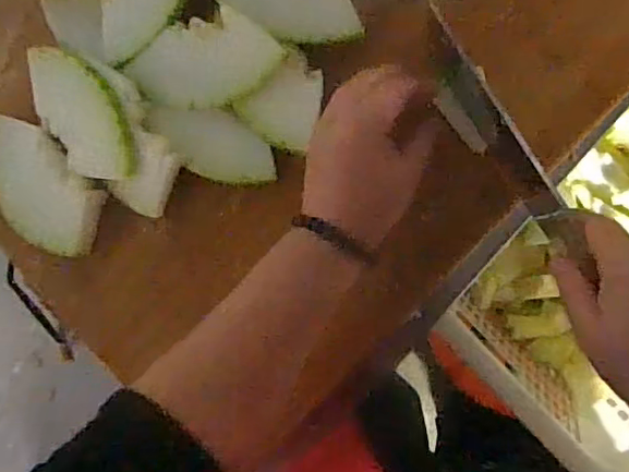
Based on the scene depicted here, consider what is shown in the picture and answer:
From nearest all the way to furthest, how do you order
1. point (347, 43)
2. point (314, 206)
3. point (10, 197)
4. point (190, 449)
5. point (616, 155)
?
point (190, 449) → point (314, 206) → point (347, 43) → point (10, 197) → point (616, 155)

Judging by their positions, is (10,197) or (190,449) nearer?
(190,449)

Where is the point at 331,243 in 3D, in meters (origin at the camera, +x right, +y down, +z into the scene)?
(0.012, 0.003, 0.410)

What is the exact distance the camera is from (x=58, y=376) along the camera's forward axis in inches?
22.10

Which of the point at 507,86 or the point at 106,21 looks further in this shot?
the point at 106,21

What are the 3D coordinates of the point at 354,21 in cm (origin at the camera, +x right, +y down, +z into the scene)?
(3.1, -16.6, 46.5)

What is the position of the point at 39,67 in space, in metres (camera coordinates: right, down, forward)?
(-0.223, -0.140, 0.514)

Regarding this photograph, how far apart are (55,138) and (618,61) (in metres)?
0.441

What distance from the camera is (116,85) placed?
0.491 metres

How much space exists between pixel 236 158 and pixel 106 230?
0.122 metres

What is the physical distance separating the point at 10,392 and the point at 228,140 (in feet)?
0.978

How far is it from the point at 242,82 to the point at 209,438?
0.252 m

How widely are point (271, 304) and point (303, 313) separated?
0.021 m

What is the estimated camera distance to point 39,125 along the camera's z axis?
0.521 meters

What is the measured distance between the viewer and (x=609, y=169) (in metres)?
0.682

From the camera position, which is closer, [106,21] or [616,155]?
[106,21]

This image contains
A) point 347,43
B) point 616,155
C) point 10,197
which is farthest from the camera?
point 616,155

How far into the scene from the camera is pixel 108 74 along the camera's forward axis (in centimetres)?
49.3

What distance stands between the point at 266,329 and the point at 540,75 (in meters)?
0.269

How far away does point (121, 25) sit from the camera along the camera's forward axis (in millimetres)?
499

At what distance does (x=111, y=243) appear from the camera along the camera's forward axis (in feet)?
1.702

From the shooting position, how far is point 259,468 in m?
0.388

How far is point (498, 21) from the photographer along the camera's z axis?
452mm
